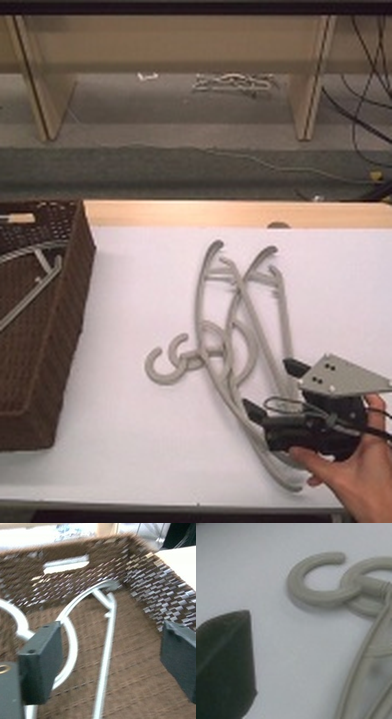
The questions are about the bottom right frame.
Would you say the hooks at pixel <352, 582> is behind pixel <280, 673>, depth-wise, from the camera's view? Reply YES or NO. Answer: YES
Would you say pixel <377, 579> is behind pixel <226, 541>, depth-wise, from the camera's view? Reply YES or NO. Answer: NO
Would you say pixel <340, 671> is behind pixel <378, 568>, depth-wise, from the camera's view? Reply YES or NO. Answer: NO
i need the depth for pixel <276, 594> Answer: 28.6 centimetres
